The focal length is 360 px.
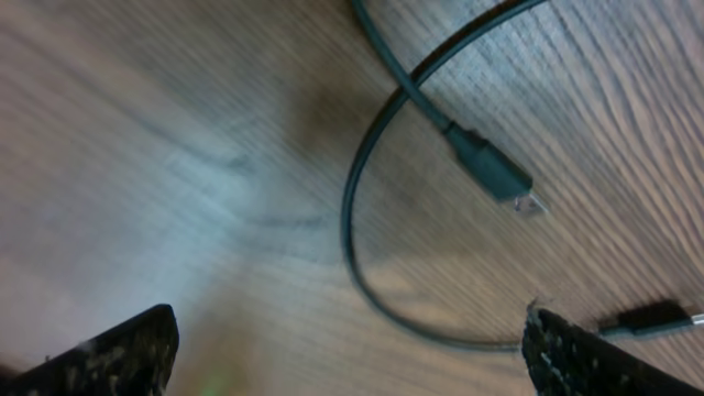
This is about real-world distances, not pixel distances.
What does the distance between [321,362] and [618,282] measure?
150 mm

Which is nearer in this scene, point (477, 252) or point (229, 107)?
point (229, 107)

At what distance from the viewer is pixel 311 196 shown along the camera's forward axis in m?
0.145

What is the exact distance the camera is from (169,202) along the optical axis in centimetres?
14.9

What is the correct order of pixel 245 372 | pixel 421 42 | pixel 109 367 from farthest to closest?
pixel 245 372, pixel 421 42, pixel 109 367

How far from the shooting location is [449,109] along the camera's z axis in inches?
4.99

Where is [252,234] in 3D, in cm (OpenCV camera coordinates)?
(-4.4, 1.6, 15.5)

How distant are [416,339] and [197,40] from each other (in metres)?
0.164

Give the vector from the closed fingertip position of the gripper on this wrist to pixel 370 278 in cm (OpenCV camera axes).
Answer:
(0.9, 0.3, 6.9)

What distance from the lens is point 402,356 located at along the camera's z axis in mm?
189

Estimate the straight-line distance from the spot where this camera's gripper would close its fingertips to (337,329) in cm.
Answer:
9.2

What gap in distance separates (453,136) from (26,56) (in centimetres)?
15.2

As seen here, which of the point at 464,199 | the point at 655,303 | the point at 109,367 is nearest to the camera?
the point at 109,367

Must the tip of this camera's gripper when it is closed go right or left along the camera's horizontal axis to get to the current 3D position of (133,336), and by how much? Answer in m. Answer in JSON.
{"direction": "left", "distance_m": 0.047}

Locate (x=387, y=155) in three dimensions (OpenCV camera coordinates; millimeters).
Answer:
(13, -16, 136)

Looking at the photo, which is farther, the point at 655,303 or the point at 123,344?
the point at 655,303

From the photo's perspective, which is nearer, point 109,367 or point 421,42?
point 109,367

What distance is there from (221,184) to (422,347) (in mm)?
128

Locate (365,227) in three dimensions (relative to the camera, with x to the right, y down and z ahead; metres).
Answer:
(0.005, 0.012, 0.151)

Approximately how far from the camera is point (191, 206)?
0.489 feet

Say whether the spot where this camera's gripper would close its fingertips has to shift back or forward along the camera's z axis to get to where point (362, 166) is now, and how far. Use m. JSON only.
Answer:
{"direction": "forward", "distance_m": 0.043}

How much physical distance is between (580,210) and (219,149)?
0.146 m

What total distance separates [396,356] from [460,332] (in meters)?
0.036

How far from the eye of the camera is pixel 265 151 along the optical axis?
137 millimetres

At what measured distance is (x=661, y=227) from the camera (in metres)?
0.147

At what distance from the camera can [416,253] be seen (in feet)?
0.514

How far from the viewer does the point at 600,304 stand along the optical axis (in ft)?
0.550
